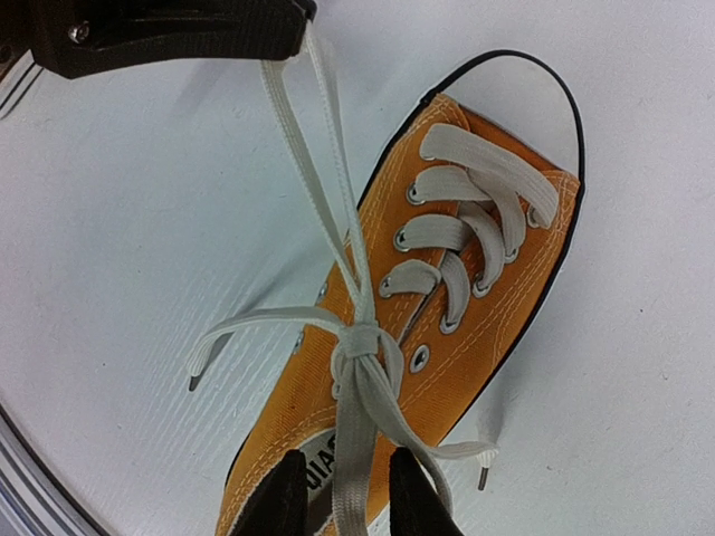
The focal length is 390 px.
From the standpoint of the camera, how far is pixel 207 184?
0.188 m

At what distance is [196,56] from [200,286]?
12.2cm

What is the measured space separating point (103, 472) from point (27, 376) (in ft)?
0.301

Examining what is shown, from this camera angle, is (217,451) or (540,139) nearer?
(540,139)

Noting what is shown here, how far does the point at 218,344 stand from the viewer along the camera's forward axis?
0.182 m

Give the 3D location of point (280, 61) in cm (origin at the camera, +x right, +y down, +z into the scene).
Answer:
(-1.8, -5.4, 8.9)

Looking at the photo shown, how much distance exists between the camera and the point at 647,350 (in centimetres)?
15.1

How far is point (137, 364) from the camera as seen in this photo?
0.188 meters

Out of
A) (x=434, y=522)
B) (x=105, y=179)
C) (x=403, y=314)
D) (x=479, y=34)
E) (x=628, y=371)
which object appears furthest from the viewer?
(x=105, y=179)

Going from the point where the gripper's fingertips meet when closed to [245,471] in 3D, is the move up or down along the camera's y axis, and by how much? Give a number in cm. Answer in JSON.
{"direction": "down", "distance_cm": 1.9}

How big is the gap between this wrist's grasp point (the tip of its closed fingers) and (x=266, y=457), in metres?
0.038

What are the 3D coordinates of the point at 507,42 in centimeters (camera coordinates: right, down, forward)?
(8.5, -12.1, 17.0)

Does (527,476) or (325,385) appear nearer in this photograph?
(325,385)

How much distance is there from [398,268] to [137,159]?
6.75 inches

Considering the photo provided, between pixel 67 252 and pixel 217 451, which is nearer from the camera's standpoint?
pixel 217 451

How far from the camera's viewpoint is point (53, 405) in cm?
19.7

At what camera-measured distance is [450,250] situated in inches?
4.70

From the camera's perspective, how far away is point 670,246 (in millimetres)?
152

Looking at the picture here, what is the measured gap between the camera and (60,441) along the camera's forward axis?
0.195 m

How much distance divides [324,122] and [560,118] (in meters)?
0.109

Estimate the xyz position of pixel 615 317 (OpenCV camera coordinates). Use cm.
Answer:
(12.9, 2.4, 15.6)

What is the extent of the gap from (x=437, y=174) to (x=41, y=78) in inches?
12.75

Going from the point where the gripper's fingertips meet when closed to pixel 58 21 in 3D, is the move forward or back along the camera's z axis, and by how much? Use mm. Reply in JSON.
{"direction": "back", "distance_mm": 23}

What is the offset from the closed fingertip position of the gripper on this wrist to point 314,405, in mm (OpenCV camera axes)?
(-13, -9, 20)

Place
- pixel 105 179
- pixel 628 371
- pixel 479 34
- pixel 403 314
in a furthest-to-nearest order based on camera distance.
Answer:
1. pixel 105 179
2. pixel 479 34
3. pixel 628 371
4. pixel 403 314

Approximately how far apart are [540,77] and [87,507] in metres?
0.360

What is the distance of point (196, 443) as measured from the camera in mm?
180
